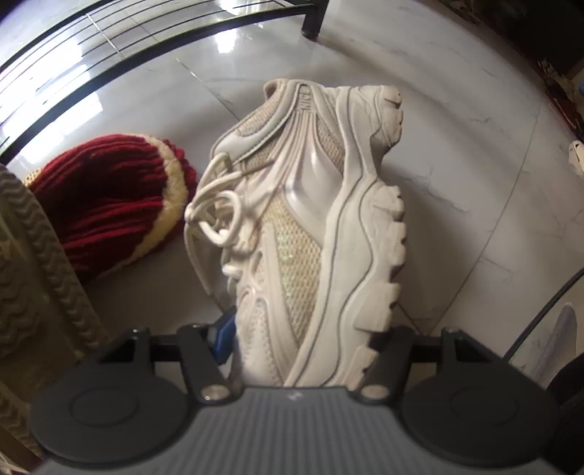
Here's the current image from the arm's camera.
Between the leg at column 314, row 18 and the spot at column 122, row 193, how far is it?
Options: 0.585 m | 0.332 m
0.332 m

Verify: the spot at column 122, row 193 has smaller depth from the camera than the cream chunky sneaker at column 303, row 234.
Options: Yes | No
No

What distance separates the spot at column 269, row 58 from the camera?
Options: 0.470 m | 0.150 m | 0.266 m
0.266 m

